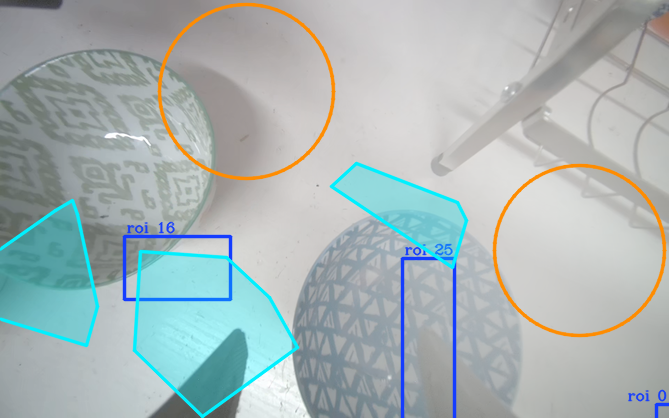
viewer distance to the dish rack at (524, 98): 112 mm
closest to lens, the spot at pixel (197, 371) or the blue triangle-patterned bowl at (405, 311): the spot at pixel (197, 371)
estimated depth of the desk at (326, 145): 189 mm
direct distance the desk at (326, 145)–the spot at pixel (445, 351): 150 mm
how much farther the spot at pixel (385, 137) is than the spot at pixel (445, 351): 116 mm
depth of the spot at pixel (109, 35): 191 mm
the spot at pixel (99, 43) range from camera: 189 mm
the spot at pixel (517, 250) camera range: 187 mm
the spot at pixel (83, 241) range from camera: 140 mm
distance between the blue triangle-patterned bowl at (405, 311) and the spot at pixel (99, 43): 308 mm
